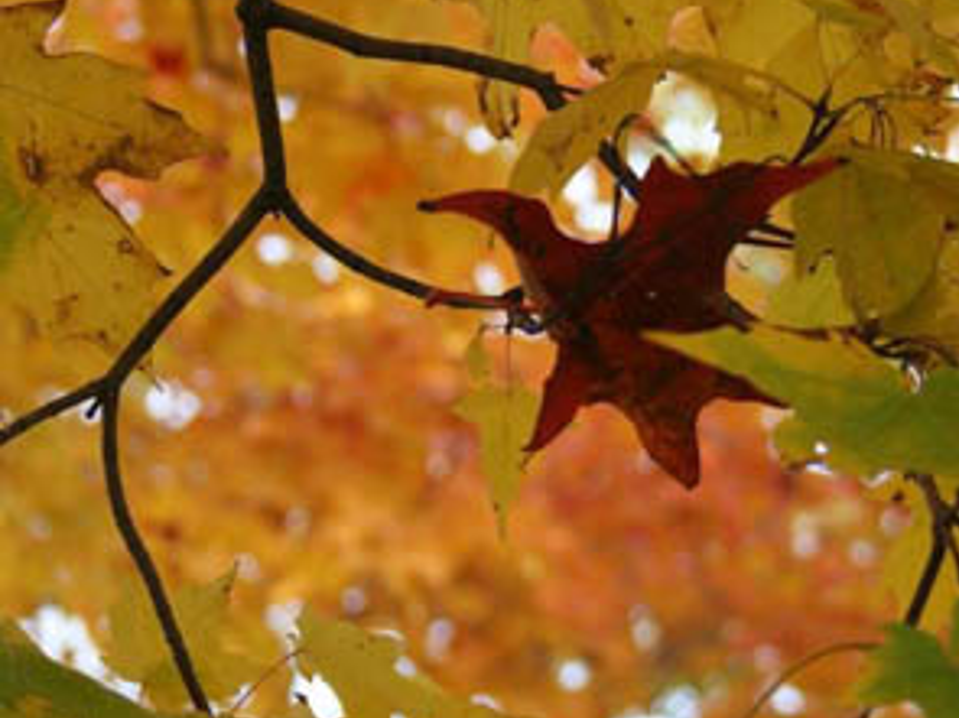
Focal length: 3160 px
width of the red maple leaf at (638,297) = 8.0 cm.
measured depth of the red maple leaf at (638,297) = 63.5 cm.
